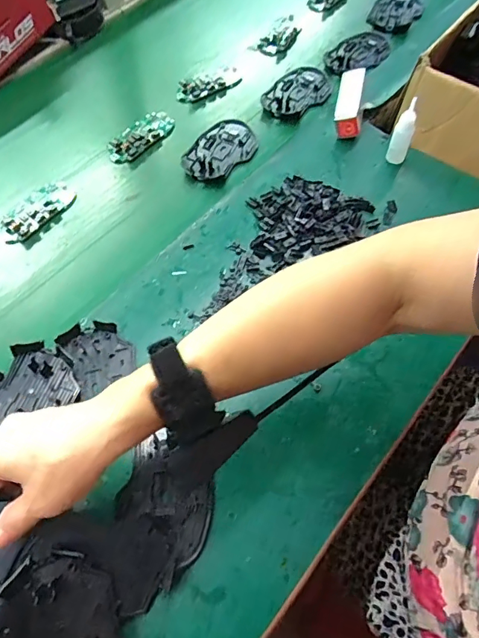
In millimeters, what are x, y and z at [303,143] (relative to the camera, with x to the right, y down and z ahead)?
(81, -223, 581)

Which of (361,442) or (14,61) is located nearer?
(361,442)

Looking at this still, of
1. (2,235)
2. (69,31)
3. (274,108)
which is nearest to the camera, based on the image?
(2,235)

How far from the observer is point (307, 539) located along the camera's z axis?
1.136 ft

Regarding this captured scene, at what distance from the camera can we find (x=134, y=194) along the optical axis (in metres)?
0.539

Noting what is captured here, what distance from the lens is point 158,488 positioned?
362mm

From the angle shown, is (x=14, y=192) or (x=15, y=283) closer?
(x=15, y=283)

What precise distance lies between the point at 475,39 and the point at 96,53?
55.0 centimetres

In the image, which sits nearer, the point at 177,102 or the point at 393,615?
the point at 393,615

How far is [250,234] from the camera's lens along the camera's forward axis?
1.624 feet

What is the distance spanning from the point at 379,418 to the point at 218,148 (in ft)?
1.256

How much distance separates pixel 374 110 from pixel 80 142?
399mm

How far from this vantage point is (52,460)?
10.60 inches

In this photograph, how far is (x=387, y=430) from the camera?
392 millimetres

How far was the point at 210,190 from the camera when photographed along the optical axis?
54.3 cm

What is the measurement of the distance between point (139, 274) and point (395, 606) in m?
0.418

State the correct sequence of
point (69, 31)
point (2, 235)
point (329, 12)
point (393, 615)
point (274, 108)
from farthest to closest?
point (329, 12) → point (69, 31) → point (274, 108) → point (2, 235) → point (393, 615)

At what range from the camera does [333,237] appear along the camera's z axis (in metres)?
0.491

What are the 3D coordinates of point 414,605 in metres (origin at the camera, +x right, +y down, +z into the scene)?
(0.160, 0.262, 0.412)

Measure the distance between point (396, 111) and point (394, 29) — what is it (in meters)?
0.232

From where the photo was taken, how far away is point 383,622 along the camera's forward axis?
0.436m

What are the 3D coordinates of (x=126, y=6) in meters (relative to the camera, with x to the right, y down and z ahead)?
(-0.186, -0.515, 0.753)

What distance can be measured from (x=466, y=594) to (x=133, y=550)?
270 mm
